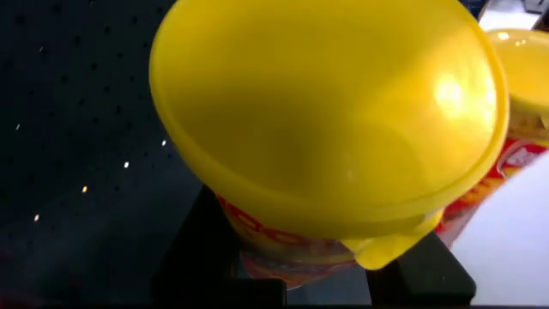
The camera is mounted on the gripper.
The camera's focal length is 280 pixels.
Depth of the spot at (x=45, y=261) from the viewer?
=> 0.295 meters
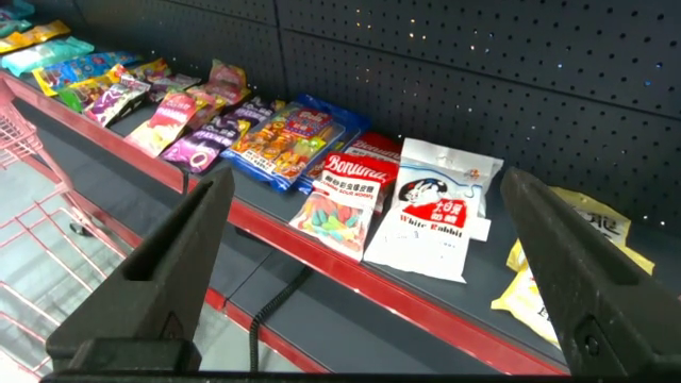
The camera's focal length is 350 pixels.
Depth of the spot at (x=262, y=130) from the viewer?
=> 0.661 meters
